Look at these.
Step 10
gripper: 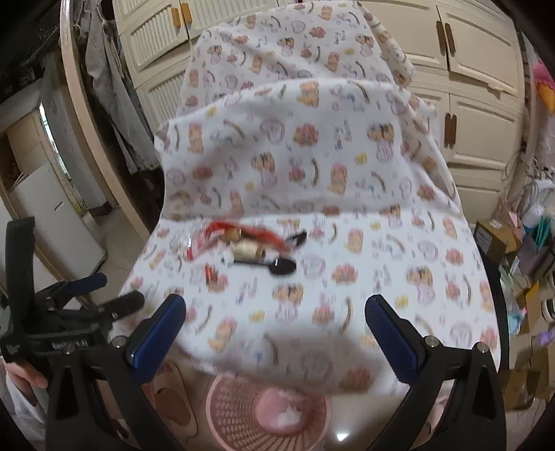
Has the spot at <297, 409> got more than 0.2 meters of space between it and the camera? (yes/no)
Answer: Yes
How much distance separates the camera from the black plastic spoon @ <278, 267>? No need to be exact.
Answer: Its depth is about 0.27 meters.
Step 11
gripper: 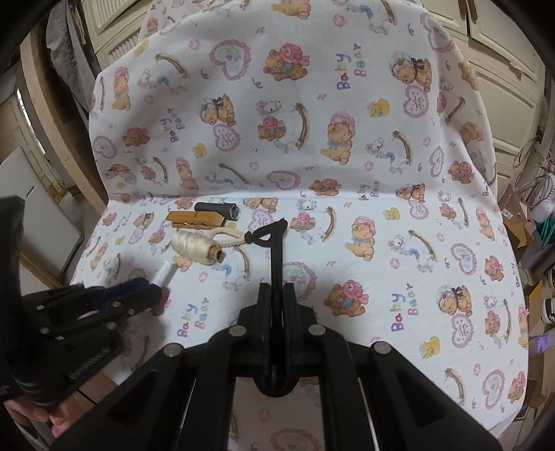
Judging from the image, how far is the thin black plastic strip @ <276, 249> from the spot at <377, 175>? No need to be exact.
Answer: It comes to 0.12 meters.
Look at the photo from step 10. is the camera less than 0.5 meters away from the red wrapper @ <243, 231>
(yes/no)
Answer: Yes
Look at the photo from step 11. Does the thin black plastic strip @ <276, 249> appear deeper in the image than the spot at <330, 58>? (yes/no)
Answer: Yes
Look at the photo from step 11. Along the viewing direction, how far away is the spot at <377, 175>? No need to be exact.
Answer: 0.18 meters.
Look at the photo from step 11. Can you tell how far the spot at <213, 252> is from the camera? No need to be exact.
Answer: 0.18 meters from the camera.
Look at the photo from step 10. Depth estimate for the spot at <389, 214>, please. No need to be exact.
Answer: Approximately 0.30 meters.
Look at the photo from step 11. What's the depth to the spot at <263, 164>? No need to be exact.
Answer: About 0.19 meters from the camera.
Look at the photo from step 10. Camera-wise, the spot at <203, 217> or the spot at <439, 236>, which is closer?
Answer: The spot at <439, 236> is the nearer one.
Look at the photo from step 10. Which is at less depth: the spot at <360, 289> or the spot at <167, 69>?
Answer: The spot at <360, 289>.
